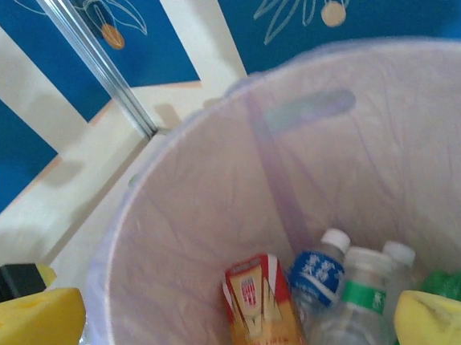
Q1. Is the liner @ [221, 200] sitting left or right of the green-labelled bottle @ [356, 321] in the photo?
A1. left

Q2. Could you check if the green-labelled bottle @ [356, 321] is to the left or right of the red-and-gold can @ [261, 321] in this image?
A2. right

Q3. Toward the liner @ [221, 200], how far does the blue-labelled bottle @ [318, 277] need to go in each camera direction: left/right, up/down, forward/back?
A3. left by 0.09 m / up by 0.08 m / back by 0.02 m

